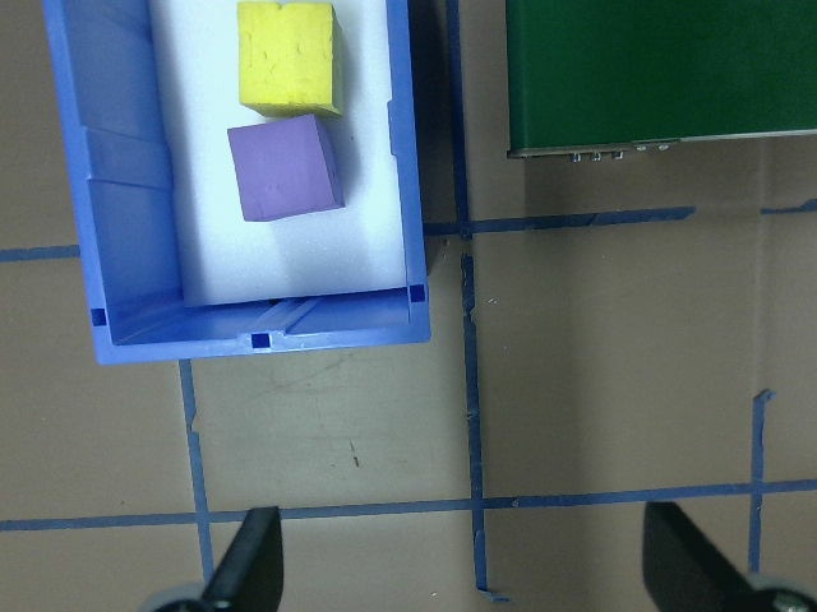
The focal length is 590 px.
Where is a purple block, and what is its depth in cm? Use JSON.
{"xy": [285, 158], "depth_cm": 38.0}
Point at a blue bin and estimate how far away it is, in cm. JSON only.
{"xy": [120, 172], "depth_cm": 37.2}
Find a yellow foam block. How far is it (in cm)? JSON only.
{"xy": [290, 41], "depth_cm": 37.1}
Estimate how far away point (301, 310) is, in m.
0.42
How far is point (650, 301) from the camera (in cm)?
48.3
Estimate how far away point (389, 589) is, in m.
0.53
